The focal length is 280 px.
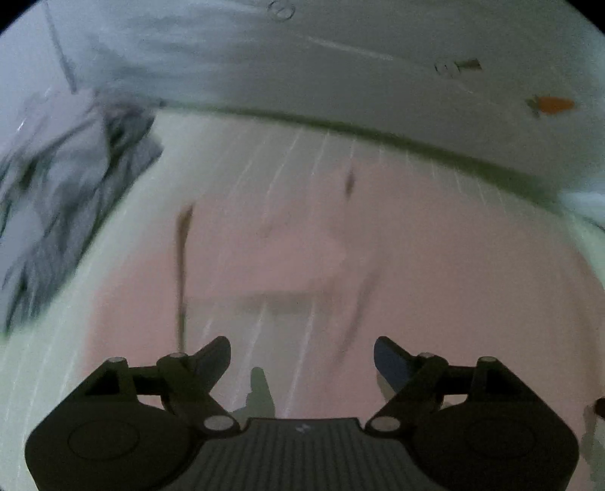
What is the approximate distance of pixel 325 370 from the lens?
0.640 feet

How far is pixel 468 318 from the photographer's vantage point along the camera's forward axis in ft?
0.73

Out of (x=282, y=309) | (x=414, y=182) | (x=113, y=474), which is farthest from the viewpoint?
(x=414, y=182)

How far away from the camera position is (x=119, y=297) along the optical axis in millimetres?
208

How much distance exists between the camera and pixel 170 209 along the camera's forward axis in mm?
262

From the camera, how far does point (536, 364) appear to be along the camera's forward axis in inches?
7.79

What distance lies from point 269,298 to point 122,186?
0.23 metres

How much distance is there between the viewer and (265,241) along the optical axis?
25.0 cm

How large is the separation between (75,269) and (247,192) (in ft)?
0.66

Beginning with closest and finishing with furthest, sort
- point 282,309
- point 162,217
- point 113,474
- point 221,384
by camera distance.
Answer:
1. point 113,474
2. point 221,384
3. point 282,309
4. point 162,217

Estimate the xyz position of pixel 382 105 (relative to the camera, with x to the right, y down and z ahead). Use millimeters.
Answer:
(81, -190, 280)

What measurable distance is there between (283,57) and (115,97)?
0.30 meters

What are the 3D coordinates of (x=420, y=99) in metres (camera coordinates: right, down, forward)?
(0.121, -0.191, 0.257)

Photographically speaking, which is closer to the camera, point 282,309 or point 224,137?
point 282,309

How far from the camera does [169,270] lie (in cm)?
22.7

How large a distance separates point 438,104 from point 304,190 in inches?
7.22

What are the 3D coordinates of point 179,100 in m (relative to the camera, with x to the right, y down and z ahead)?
(-0.187, -0.244, 0.323)

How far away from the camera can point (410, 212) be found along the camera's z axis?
11.30 inches

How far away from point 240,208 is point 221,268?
7.0cm

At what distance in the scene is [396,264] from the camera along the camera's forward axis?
24.9cm

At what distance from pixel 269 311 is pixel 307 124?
26.6cm

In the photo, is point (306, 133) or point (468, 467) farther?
point (306, 133)
